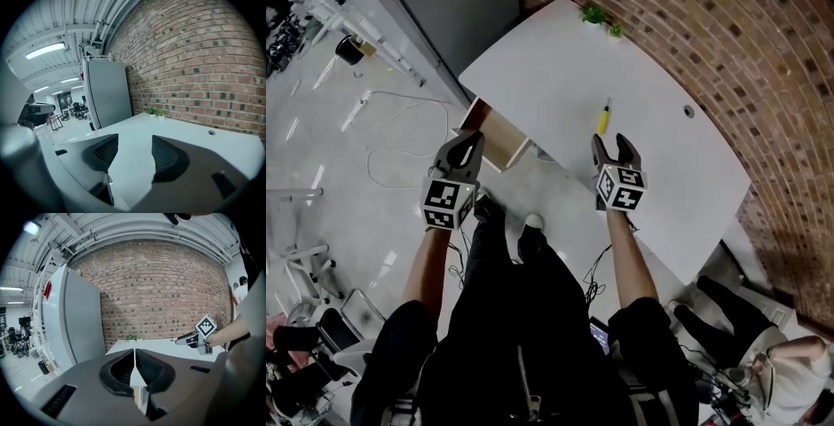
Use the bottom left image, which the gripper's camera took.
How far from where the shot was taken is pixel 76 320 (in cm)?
40.6

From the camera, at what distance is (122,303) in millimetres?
808

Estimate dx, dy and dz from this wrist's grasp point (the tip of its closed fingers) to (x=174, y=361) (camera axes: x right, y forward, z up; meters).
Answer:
(0.041, -0.052, 0.004)

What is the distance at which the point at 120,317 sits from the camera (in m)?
0.830

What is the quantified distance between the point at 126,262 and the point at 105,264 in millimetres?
346

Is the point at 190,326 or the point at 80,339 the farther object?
the point at 190,326

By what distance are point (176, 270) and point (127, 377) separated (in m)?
1.204

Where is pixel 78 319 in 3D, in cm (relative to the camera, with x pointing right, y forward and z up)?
(-45.6, 42.8, 0.1)

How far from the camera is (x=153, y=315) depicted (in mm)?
783

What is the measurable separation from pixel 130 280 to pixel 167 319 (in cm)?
71.8

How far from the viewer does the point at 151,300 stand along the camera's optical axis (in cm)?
76.4

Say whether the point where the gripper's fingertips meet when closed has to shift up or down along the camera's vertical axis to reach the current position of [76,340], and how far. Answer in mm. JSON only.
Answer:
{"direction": "down", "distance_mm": 116}

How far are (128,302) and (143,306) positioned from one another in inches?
7.80

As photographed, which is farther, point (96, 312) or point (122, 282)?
point (122, 282)

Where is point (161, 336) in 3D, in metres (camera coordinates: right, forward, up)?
(0.392, 0.800, -0.239)

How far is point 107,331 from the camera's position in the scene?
87.4 cm

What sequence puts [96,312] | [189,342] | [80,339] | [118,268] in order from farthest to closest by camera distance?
[118,268] > [96,312] > [80,339] > [189,342]

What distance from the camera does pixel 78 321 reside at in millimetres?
427

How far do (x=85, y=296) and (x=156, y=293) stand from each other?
0.802 m

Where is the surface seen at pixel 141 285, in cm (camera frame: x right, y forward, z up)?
(11.9, 75.5, 44.7)

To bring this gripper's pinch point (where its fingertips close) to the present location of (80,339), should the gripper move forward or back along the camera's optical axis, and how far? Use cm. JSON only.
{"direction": "forward", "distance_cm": 32.5}

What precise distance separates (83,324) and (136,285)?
2.460 ft

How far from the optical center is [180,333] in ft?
2.512

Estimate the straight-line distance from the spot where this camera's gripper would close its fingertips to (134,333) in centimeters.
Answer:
73.5

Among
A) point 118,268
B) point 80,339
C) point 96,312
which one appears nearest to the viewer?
point 80,339

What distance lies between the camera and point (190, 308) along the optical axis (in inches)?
28.05

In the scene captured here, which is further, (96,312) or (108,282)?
(108,282)
